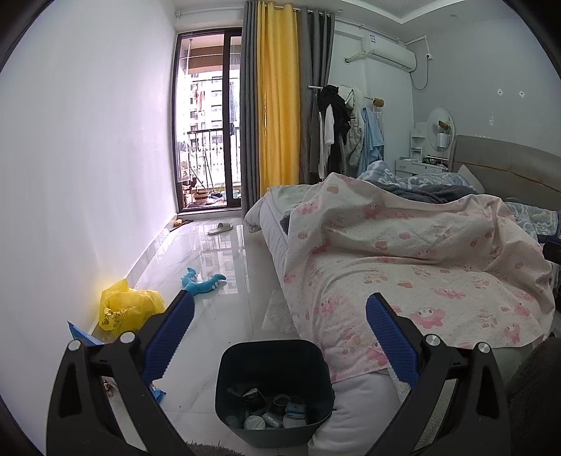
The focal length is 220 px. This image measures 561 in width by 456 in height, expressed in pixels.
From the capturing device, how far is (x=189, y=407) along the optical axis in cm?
46.9

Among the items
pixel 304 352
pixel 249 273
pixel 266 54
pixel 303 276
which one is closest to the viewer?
pixel 304 352

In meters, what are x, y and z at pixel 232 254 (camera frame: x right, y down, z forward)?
(-0.319, 0.152, 1.474)

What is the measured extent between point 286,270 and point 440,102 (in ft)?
9.20

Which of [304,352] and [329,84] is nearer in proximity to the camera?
[304,352]

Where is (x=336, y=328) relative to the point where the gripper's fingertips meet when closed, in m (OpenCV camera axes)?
(0.106, 0.141, 0.230)

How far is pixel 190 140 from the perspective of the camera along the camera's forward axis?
9.214 feet

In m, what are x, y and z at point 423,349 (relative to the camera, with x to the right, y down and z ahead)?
(0.063, 0.051, 0.068)

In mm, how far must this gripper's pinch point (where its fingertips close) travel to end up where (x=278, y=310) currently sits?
870

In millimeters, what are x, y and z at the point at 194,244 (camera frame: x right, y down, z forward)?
(-677, 97, 1647)

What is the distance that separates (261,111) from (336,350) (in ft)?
6.64

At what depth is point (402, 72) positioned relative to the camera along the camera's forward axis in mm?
1981

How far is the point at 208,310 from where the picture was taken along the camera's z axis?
36.85 inches

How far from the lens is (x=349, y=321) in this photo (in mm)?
337

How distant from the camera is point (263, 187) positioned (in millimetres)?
2070

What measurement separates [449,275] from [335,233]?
0.31m

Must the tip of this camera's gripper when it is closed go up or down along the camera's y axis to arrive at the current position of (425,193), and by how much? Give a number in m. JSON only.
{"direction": "up", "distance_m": 0.163}

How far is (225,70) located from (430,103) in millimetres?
2516

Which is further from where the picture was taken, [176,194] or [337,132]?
[176,194]

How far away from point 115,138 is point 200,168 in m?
2.21

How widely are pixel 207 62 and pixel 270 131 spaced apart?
1.96 metres

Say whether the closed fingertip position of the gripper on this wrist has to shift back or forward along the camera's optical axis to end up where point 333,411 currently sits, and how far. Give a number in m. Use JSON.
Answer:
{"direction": "forward", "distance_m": 0.138}

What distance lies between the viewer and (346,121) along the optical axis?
1.82m

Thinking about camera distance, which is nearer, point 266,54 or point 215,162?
point 266,54

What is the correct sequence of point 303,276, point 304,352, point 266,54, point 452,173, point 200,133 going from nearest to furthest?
point 304,352 → point 303,276 → point 452,173 → point 266,54 → point 200,133

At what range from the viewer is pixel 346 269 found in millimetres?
438

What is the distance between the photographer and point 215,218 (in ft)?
7.45
